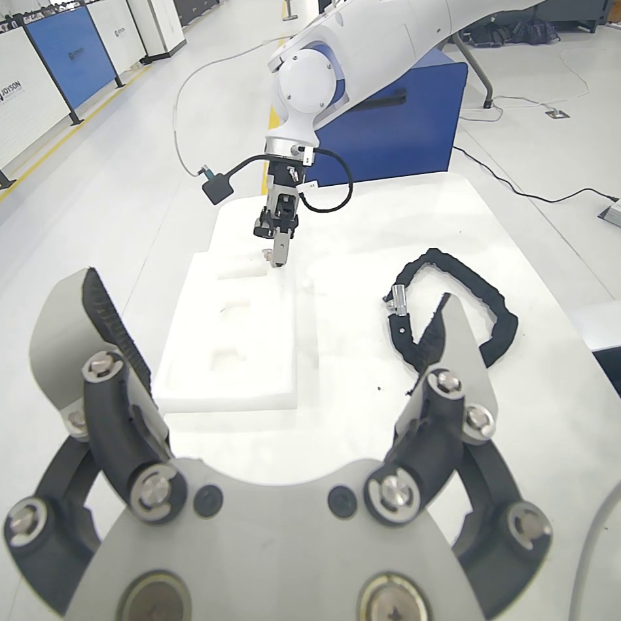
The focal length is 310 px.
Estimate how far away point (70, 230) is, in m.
2.058
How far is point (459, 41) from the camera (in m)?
1.939
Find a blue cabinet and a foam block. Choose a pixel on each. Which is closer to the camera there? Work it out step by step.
Blue cabinet: pixel (402, 120), depth ≈ 72.2 cm
Foam block: pixel (232, 349), depth ≈ 47.0 cm
Compare the depths: 47.0 < 72.2
Answer: foam block
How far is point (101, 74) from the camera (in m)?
4.163
